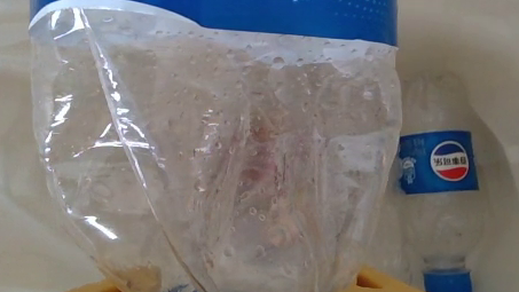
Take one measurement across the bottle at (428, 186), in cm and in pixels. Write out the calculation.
Real span ~ 5.2 cm
Endpoints: (400, 186), (480, 186)
Span in the image = 480 - 400 = 80 px
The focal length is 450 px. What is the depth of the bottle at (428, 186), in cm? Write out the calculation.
Depth = focal length * real span / span in the image = 450 * 5.2 / 80 = 29.2 cm
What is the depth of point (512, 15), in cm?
23.0
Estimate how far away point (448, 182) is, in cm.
29.7
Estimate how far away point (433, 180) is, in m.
0.300
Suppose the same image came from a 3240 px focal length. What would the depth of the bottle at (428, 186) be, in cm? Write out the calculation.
Depth = focal length * real span / span in the image = 3240 * 5.2 / 80 = 210.6 cm
